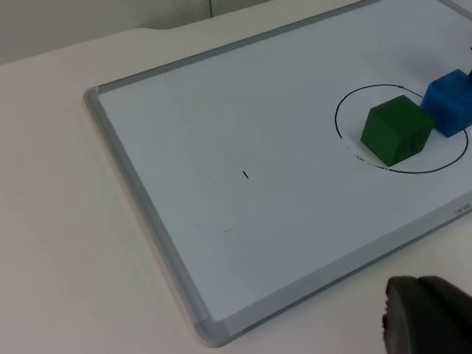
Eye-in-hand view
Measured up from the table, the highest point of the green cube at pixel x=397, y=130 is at 56 millimeters.
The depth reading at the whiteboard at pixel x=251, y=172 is 509 millimeters.
